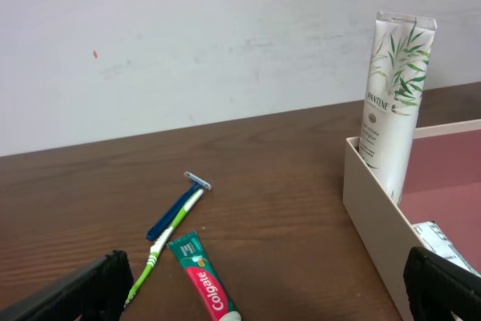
fingertips to the toothpaste tube @ (185, 248) along approach axis: 16.9 cm
the green toothbrush @ (158, 245) fingertip range: 26.0 cm
the toothpaste tube @ (185, 248) L/R: left
